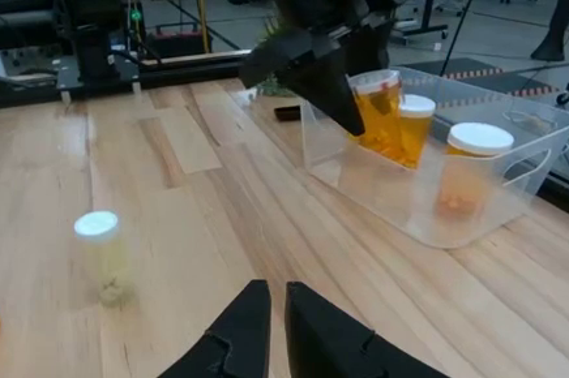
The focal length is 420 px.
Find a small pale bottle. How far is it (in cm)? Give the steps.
Pixel: (97, 230)
Endpoints: (84, 263), (127, 252)
Apparent size = √((127 - 84)² + (263 - 252)²) = 44 px
Real size ≈ 2.8 cm
Distance from the camera = focal length × real size / apparent size = 420 × 2.8 / 44 = 26.7 cm
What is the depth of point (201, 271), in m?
0.321
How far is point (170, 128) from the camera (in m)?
0.557
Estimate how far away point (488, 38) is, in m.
4.157
